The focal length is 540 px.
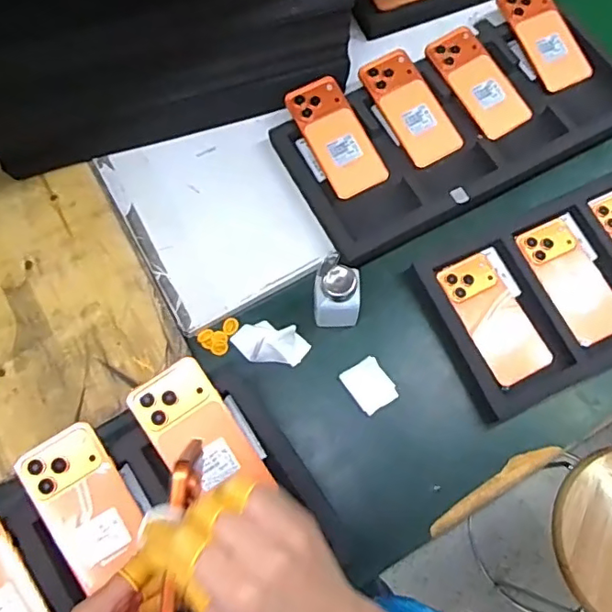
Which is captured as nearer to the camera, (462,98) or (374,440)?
(374,440)

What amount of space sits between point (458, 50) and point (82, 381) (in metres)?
0.709

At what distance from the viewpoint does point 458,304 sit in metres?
0.729

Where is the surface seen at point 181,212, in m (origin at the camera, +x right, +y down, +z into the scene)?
(-0.178, -0.134, 0.781)

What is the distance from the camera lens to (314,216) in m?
0.756

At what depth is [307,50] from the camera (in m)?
0.731

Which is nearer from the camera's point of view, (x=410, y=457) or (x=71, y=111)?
(x=410, y=457)

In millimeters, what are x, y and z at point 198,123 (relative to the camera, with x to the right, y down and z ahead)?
(-161, -275, 821)

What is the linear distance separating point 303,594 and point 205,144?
0.685 m

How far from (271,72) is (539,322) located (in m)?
0.502

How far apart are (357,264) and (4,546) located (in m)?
0.490

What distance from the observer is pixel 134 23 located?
67.1 centimetres

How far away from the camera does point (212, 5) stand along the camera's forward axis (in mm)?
658

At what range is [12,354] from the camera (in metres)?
0.738

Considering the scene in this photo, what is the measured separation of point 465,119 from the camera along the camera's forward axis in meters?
0.788

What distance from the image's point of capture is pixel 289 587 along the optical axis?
0.902ft

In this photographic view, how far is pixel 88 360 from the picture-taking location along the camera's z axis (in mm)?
722

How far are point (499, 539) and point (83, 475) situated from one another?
123.7cm

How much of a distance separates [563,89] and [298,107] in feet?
1.351

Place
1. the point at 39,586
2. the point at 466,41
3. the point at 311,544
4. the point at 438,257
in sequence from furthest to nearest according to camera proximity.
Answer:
the point at 466,41 → the point at 438,257 → the point at 39,586 → the point at 311,544

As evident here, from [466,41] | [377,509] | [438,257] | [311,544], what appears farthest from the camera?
[466,41]

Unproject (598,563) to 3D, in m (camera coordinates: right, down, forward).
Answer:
(0.509, 0.448, 0.941)

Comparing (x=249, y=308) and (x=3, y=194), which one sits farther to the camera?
(x=3, y=194)
